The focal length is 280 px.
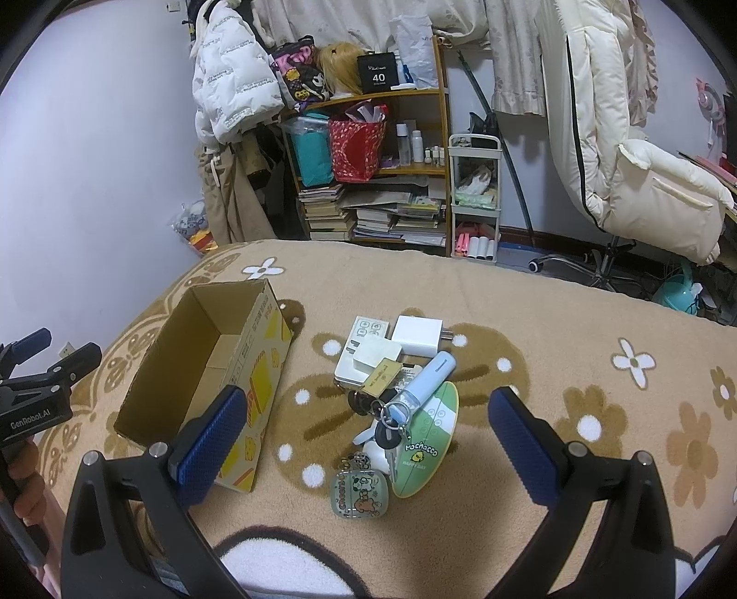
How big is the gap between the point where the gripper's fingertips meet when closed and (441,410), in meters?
0.202

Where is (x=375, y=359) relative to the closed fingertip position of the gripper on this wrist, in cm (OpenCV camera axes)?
(0.9, 2.7, 20.8)

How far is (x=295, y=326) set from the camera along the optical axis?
43.4 cm

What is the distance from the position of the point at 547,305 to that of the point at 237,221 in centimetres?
130.9

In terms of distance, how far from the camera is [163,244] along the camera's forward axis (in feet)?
3.726

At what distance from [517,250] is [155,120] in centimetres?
192.2

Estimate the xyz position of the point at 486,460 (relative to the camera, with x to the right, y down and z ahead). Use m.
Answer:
(0.124, 0.160, 0.246)

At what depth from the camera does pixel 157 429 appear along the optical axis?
26.8 centimetres

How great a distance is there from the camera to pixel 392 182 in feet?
3.609

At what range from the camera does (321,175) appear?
3.570 ft

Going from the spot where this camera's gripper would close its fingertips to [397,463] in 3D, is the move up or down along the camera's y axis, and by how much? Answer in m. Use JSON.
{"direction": "down", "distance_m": 0.126}

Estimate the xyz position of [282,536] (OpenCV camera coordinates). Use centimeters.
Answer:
(-8.8, 23.7, 21.2)

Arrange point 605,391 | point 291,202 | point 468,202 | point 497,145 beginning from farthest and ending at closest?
point 291,202, point 468,202, point 497,145, point 605,391

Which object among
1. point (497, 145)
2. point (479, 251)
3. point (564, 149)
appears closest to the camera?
point (564, 149)

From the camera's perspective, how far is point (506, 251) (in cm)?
123.8

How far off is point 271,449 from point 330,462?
75mm

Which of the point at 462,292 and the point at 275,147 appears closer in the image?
the point at 462,292

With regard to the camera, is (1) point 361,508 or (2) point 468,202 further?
(2) point 468,202

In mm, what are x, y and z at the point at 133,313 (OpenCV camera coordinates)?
(-1145, 35, 1045)

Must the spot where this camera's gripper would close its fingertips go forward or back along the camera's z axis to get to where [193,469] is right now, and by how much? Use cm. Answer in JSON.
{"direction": "back", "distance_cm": 6.9}

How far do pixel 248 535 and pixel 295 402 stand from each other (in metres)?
0.182

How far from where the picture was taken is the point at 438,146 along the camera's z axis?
99.7 centimetres

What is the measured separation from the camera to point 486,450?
254mm

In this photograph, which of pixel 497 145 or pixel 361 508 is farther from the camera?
pixel 497 145

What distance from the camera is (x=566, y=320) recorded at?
363mm

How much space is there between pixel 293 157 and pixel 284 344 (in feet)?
3.328

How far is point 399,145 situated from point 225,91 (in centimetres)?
70.7
